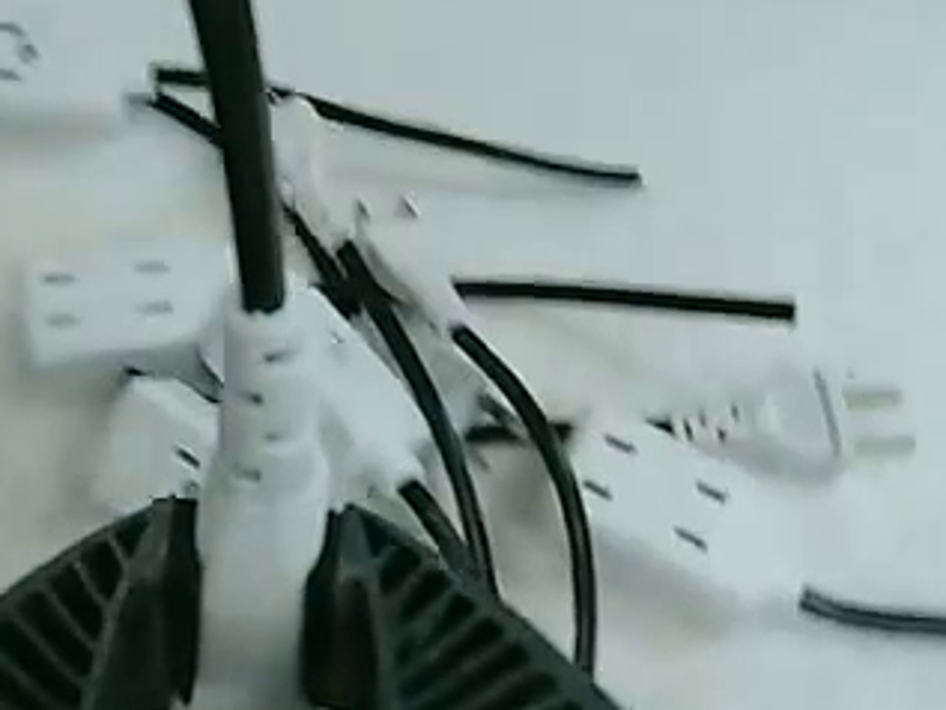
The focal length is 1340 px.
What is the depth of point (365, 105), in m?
0.360
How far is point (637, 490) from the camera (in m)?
0.299
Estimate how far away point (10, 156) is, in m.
0.355
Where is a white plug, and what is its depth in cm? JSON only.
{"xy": [795, 425], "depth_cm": 31.2}
